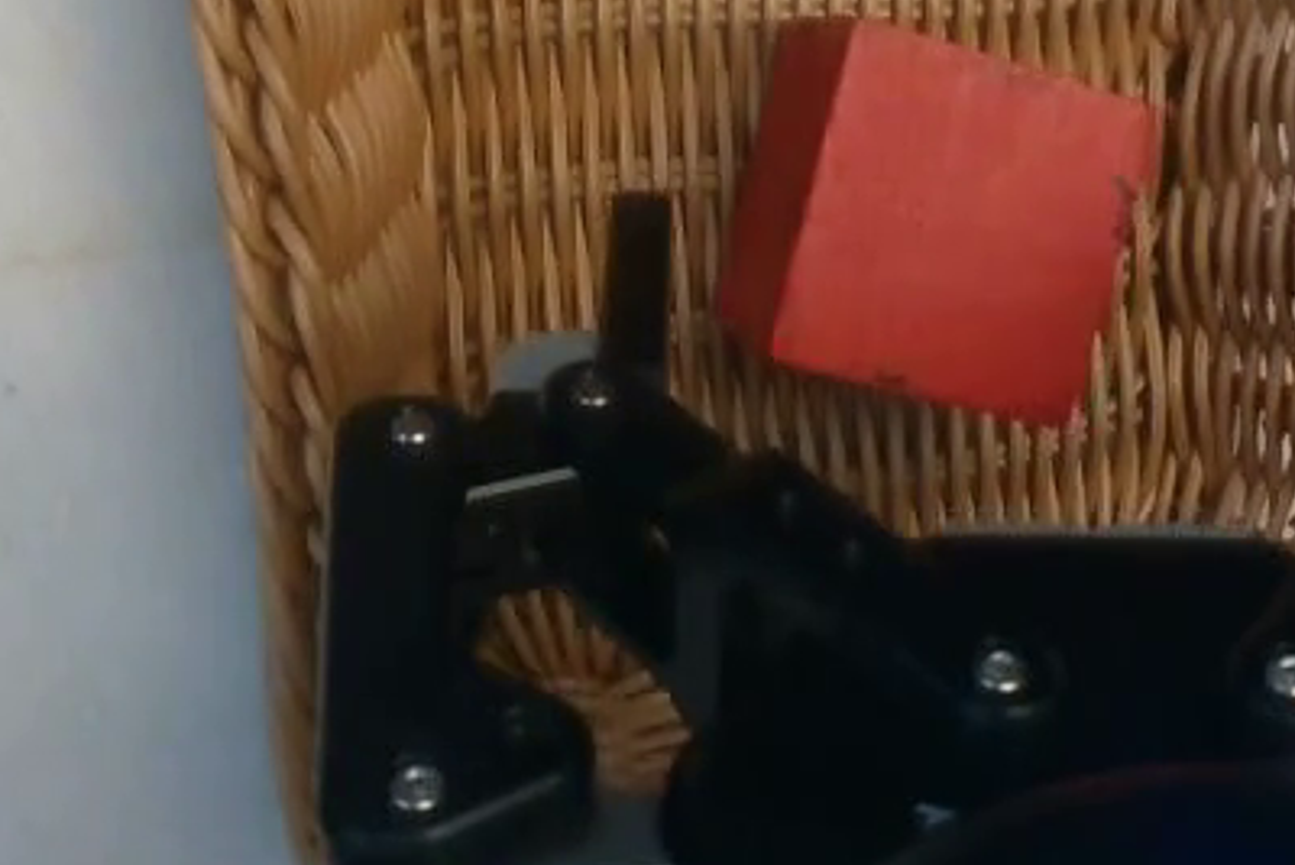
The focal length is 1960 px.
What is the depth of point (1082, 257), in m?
0.292
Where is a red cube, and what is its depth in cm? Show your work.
Position in the image: (937, 196)
Endpoints: (887, 386), (981, 56)
Apparent size = √((981 − 887)² + (386 − 56)²) = 343 px
Real size ≈ 4.9 cm
Depth = focal length × real size ÷ apparent size = 1960 × 4.9 ÷ 343 = 28.0 cm
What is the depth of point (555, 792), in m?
0.146
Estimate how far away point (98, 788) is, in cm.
35.3
